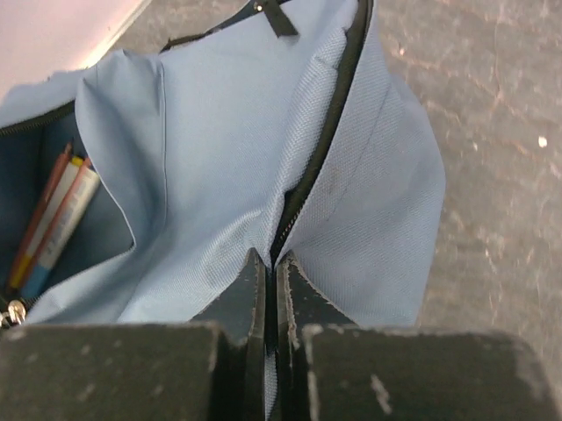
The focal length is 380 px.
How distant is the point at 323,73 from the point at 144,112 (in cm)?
15.3

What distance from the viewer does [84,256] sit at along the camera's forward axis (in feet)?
0.927

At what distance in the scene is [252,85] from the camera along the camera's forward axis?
219 millimetres

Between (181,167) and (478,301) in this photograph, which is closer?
(181,167)

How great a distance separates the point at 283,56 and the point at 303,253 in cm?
12.3

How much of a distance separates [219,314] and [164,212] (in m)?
0.174

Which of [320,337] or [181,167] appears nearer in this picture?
[320,337]

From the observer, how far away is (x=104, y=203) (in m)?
0.280

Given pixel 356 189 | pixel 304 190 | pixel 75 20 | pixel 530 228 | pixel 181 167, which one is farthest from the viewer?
pixel 75 20

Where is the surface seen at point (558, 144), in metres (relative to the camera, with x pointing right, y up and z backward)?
(0.244, 0.058, -0.333)

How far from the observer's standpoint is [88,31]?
1.646 feet

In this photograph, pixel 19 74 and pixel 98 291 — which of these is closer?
pixel 98 291

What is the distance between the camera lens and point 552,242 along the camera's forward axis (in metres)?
0.321

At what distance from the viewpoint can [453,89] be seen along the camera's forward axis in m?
0.365

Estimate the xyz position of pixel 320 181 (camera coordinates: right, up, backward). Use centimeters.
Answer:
(1.4, 1.0, -13.4)

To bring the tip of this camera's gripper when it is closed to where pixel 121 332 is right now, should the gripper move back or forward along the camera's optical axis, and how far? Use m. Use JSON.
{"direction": "back", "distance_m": 0.116}

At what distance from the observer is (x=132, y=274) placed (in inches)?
9.12

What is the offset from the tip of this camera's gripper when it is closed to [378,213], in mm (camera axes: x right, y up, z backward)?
(45, 16, -16)

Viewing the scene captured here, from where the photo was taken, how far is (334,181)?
14.0cm

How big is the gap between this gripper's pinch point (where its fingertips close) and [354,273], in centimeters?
3.6

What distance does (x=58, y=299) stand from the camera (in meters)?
0.217

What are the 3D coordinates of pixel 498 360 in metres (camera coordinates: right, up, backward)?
(0.018, -0.013, -0.032)

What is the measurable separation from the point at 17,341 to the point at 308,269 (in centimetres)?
11.5

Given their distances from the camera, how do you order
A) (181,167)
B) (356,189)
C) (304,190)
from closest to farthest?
1. (304,190)
2. (356,189)
3. (181,167)

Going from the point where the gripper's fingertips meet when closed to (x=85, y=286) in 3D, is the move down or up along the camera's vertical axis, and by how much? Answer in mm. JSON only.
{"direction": "down", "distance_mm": 27}

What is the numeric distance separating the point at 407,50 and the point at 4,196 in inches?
14.88

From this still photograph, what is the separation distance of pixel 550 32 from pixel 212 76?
1.069 ft
